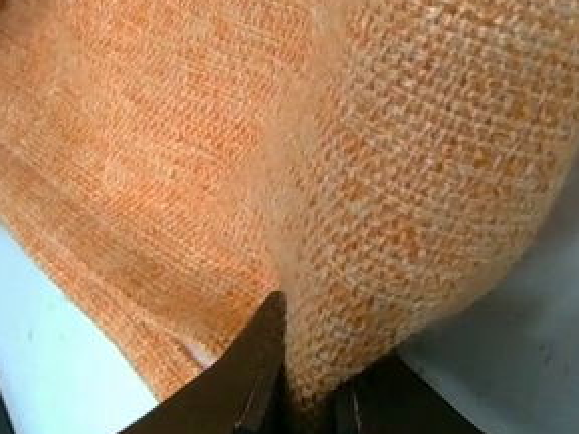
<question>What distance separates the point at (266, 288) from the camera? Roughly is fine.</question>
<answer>Its depth is about 15 centimetres.</answer>
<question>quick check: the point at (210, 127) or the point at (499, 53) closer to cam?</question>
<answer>The point at (499, 53) is in front.</answer>
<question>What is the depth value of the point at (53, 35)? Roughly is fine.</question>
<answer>The camera is 20 centimetres from the point at (53, 35).</answer>
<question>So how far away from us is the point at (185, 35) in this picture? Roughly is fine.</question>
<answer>Estimated at 16 centimetres.</answer>
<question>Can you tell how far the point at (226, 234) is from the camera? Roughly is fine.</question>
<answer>About 16 centimetres from the camera.</answer>
